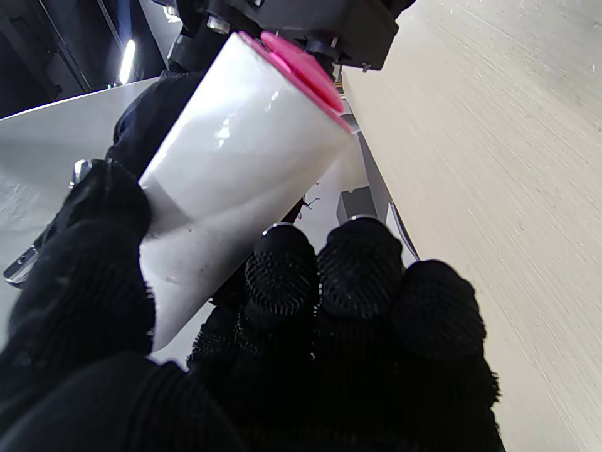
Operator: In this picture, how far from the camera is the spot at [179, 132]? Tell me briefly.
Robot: The spot at [179, 132] appears at a camera distance of 9.5 cm.
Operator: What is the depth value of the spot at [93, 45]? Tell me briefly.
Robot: The spot at [93, 45] appears at a camera distance of 464.7 cm.
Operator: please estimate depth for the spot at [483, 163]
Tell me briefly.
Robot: The z-distance from the camera to the spot at [483, 163] is 36.1 cm.
